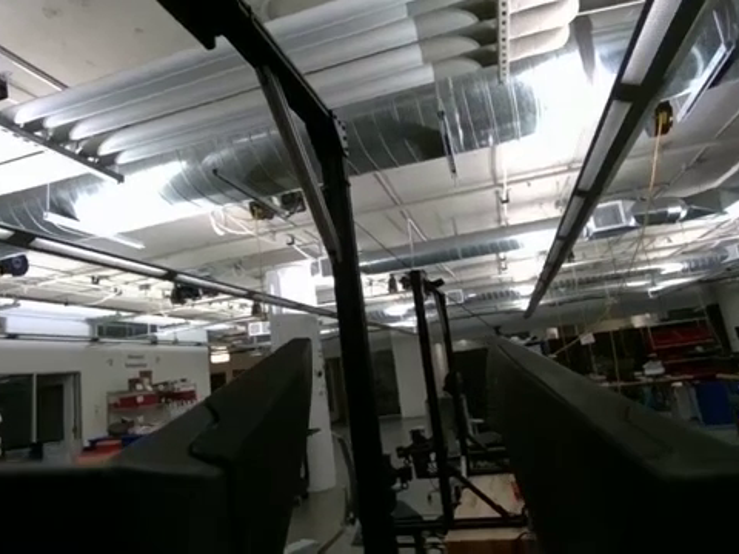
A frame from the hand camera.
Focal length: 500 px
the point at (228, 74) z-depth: 2.0m
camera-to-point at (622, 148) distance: 2.3m
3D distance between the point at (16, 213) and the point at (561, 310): 5.3m
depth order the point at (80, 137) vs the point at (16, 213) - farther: the point at (16, 213)
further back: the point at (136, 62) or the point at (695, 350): the point at (695, 350)
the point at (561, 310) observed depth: 5.9m
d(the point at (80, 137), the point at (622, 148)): 2.5m
